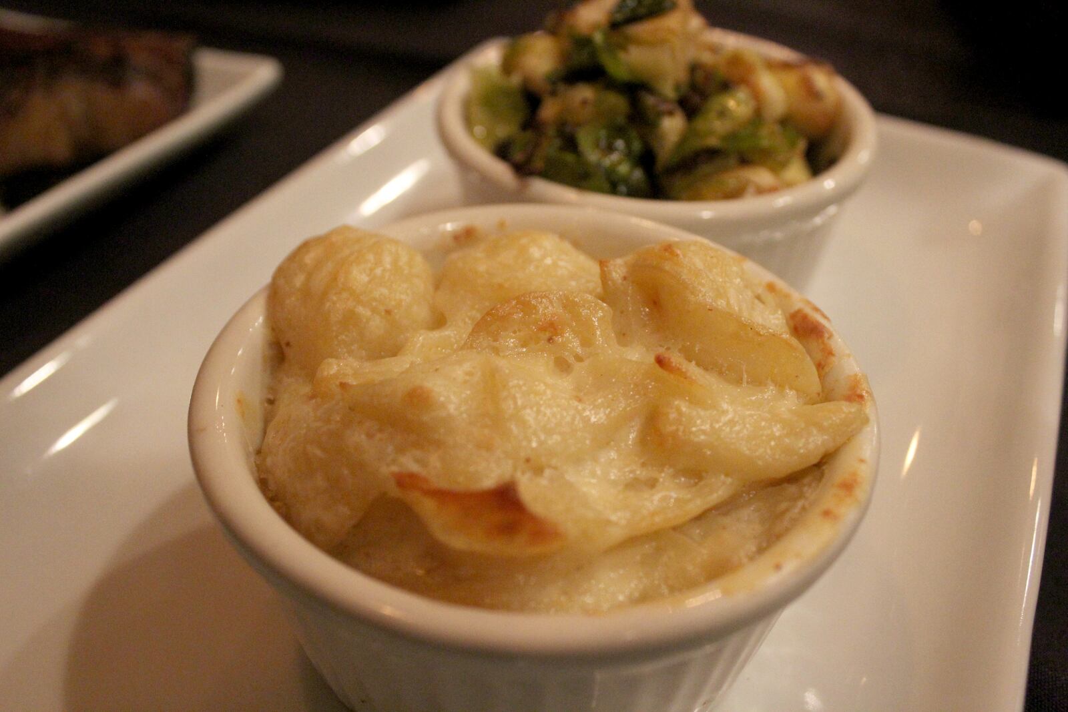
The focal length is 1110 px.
**Question:** Along its longest axis, how long is the white ramekin at (725, 221)? Round it. Reply in plain English.
**Answer:** Based on the photo, the length of the white ramekin at (725, 221) is estimated at 3 inches.

**Question:** Not the pixel distance, the real one: how far is the ramekin rim at (439, 615) from the green brussels sprout at (723, 181)? Round it. Reply in plain English.
**Answer:** Measured point to point, the ramekin rim at (439, 615) and the green brussels sprout at (723, 181) are 5 inches apart.

**Question:** Verify: width of the charred brussels sprout leaf at (494, 107) > 2 inches? Reply YES or NO.
**Answer:** NO

**Question:** will need to grip the ramekin rim at (439, 615), how wide is it
Round it. Reply in plain English.
**Answer:** The ramekin rim at (439, 615) is approximately 3 inches in width.

**Question:** Depth estimate for the white ramekin at (725, 221), please. Round it. Reply in plain English.
**Answer:** The range from the camera to the white ramekin at (725, 221) is 9 inches.

